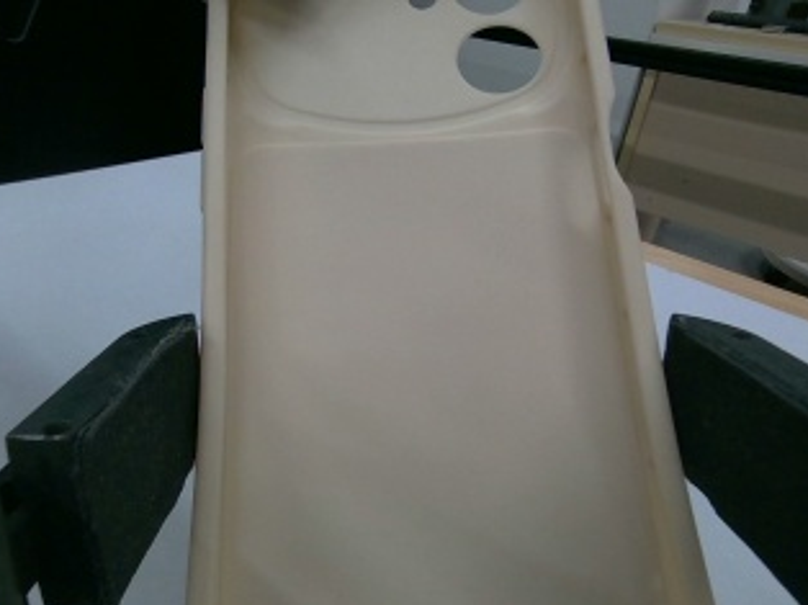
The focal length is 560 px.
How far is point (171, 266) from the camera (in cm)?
33.7
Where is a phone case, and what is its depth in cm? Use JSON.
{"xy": [443, 480], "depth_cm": 9.8}
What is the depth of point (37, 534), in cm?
6.5
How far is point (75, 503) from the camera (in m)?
0.064
